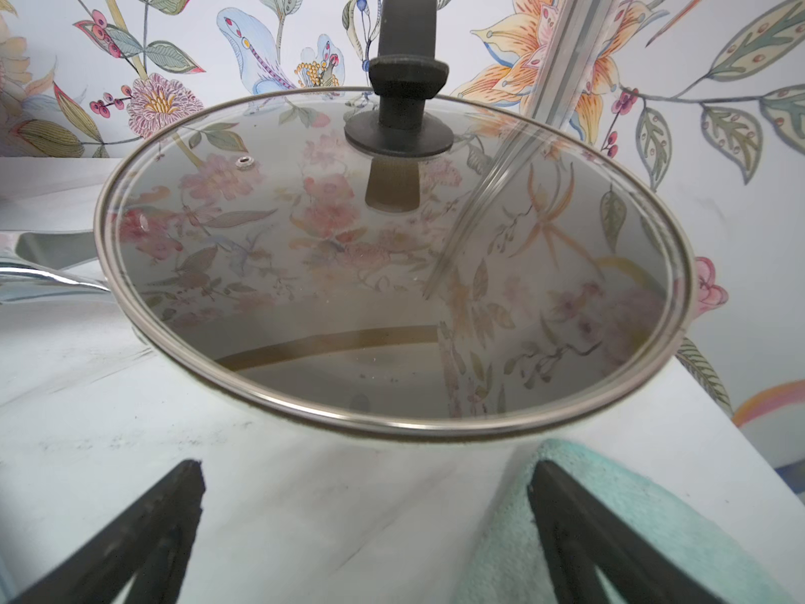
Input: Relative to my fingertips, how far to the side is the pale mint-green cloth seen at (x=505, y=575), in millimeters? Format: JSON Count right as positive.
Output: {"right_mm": 59}
